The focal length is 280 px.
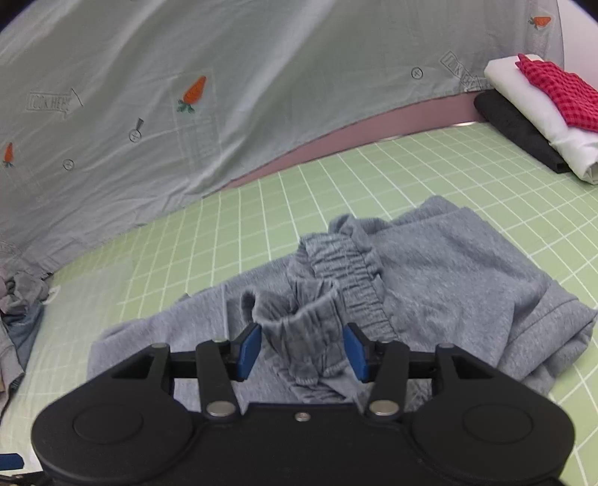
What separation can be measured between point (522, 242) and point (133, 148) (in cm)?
64.1

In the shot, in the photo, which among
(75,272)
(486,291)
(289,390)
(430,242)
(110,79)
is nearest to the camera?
(289,390)

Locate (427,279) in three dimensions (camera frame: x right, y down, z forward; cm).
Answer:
(10.8, 1.7, 23.2)

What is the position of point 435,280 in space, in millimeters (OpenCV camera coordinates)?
(115, 19, 228)

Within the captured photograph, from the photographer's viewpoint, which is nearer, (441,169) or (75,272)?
(441,169)

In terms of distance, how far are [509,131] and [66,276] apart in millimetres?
1020

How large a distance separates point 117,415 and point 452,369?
0.295ft

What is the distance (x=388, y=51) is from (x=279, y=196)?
36.2cm

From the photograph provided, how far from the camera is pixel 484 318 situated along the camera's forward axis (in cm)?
18.2

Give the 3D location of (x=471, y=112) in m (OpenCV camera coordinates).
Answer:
(0.379, -0.336, 0.488)

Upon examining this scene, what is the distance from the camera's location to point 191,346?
22.9 centimetres

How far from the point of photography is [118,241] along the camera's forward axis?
508mm

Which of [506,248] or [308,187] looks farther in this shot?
[308,187]

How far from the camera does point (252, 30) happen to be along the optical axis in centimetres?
33.7

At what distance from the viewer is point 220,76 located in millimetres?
386

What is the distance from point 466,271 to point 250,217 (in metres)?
0.307

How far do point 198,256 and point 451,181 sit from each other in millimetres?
379

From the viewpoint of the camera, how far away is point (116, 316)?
1.089 ft

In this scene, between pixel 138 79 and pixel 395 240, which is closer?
pixel 395 240

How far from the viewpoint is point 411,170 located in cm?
39.8

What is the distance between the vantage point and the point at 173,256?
1.303 ft

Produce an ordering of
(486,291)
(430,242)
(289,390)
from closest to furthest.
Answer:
1. (289,390)
2. (486,291)
3. (430,242)

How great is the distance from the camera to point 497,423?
0.043 metres
